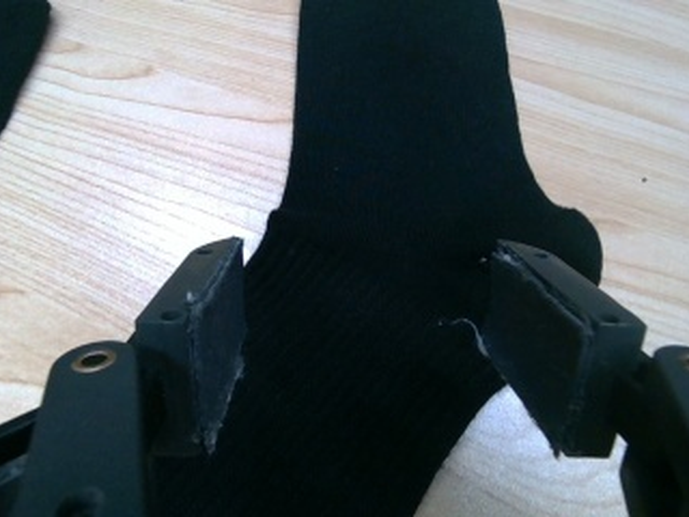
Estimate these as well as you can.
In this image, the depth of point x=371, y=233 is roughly 6 inches.
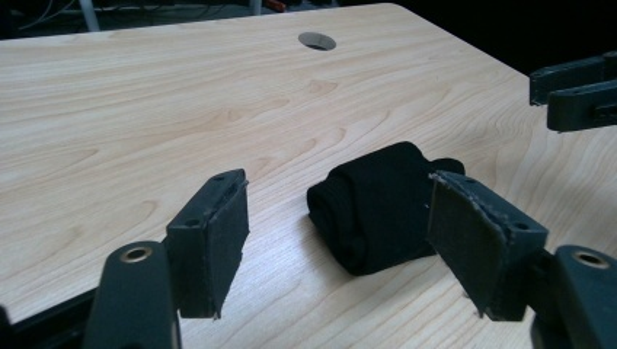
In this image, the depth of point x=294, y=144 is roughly 10 inches.
